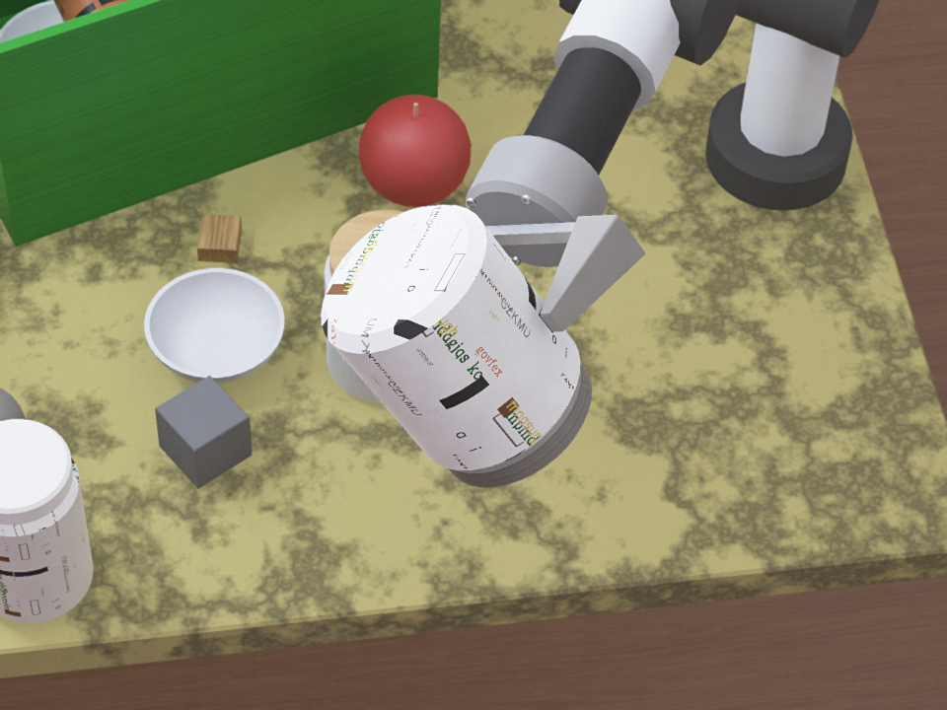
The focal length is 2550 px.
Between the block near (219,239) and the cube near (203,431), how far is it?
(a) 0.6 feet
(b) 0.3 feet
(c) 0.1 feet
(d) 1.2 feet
a
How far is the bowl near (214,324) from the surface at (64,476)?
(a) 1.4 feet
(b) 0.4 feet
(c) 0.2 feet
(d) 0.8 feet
d
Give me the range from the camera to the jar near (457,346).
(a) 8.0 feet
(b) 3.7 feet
b
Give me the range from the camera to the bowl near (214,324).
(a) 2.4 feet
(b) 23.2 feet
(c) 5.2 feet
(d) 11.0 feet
c
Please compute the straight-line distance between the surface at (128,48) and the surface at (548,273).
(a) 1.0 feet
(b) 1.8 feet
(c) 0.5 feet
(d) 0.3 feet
a
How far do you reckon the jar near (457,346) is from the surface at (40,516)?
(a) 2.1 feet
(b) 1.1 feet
b
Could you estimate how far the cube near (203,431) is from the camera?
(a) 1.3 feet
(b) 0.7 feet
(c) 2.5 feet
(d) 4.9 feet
d
